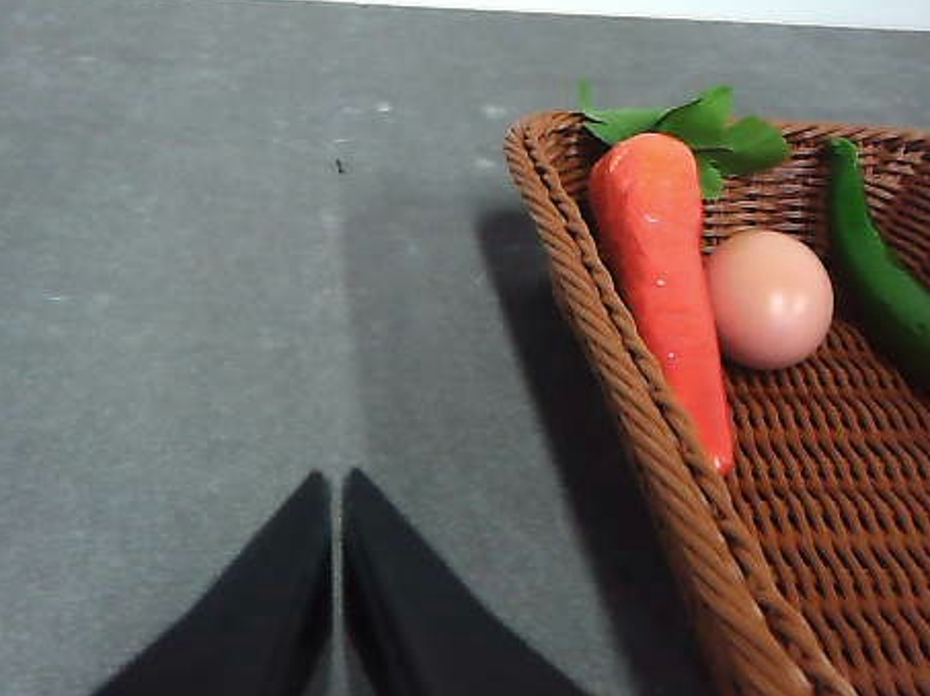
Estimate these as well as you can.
If the red-orange carrot and the green pepper near (x=922, y=333) were both pushed leftward across the camera's view, which of the red-orange carrot or the green pepper near (x=922, y=333) would be in the lead?
[A] the red-orange carrot [B] the green pepper
A
Seen from the camera, does reaching the green pepper near (x=922, y=333) from its left put the hand between the red-orange carrot and the green pepper near (x=922, y=333)?
[A] no [B] yes
B
